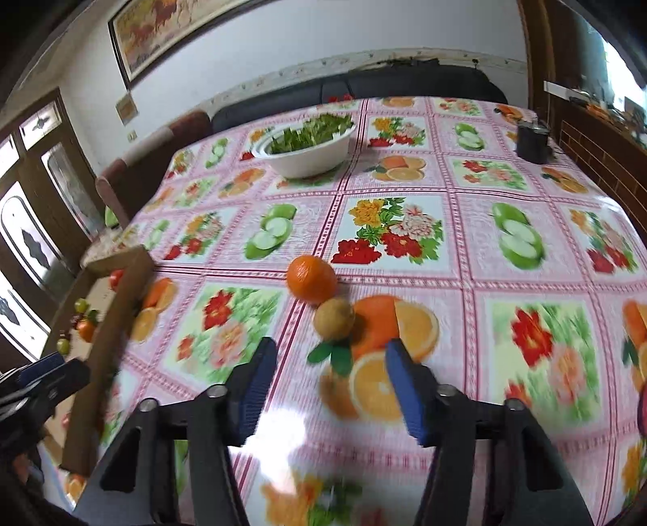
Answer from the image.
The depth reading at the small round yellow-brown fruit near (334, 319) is 5.8 inches.
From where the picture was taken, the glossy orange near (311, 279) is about 6.5 inches away.
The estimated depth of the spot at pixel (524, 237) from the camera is 6.8 inches.
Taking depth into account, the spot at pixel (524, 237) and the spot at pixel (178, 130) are 73.1 inches apart.
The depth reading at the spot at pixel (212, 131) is 53.5 inches.
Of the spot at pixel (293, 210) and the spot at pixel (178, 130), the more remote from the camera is the spot at pixel (178, 130).
